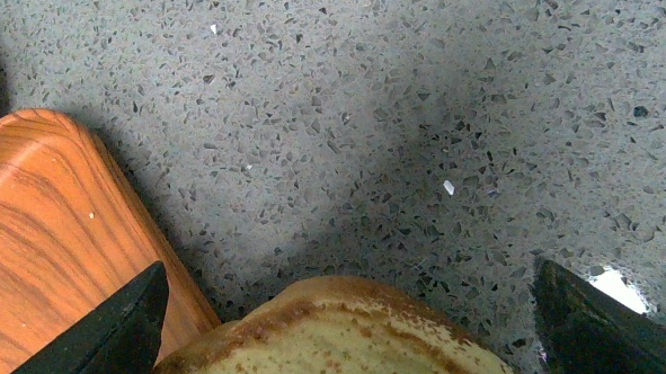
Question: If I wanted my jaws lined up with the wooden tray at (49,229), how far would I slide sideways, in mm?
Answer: left 92 mm

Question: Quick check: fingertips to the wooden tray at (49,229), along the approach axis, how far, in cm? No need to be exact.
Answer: 4 cm

